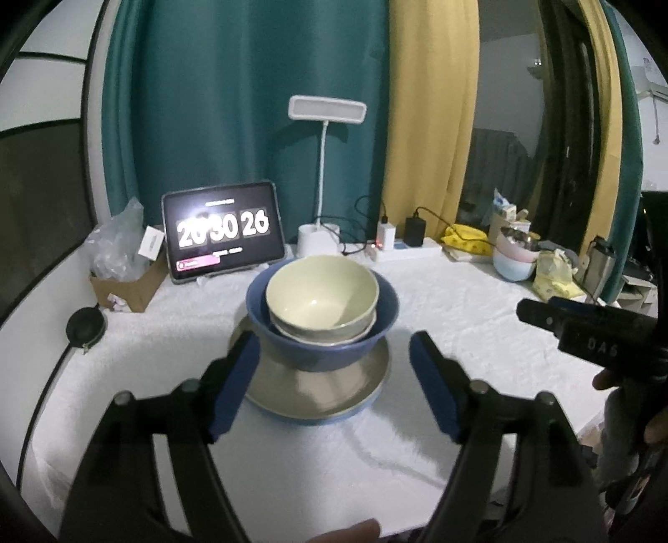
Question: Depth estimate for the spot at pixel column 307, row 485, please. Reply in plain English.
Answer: Its depth is about 17.5cm.

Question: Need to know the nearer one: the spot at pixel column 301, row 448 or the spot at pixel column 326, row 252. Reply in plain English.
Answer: It looks like the spot at pixel column 301, row 448 is nearer.

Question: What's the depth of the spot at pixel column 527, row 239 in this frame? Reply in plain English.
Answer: Maybe 49.4cm.

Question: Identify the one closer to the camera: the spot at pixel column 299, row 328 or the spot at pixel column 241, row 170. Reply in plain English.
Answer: Pretty sure it's the spot at pixel column 299, row 328.

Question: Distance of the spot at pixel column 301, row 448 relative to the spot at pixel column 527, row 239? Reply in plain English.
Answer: Around 63.4cm, point to point.

